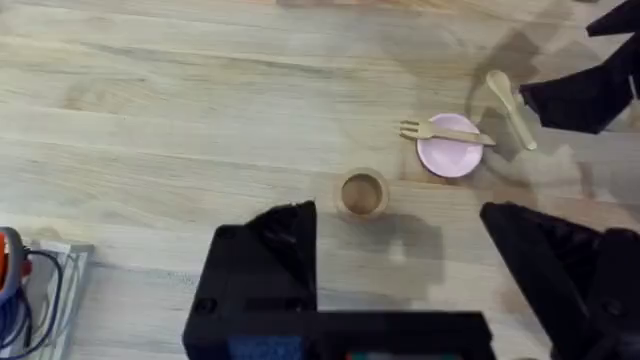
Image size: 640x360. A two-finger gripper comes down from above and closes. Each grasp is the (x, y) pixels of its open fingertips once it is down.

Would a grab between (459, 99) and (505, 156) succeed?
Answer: No

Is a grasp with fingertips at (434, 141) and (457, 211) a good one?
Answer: No

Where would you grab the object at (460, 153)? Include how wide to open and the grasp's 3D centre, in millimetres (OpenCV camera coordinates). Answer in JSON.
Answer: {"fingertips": [[432, 179], [451, 111]], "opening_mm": 90, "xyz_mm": [154, -47, 448]}

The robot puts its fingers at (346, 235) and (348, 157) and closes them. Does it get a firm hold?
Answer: Yes

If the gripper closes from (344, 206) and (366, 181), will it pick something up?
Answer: No

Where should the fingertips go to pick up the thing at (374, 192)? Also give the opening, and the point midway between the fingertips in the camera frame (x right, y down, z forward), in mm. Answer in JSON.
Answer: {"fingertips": [[332, 174], [384, 219]], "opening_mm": 78, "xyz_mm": [47, 15, 416]}

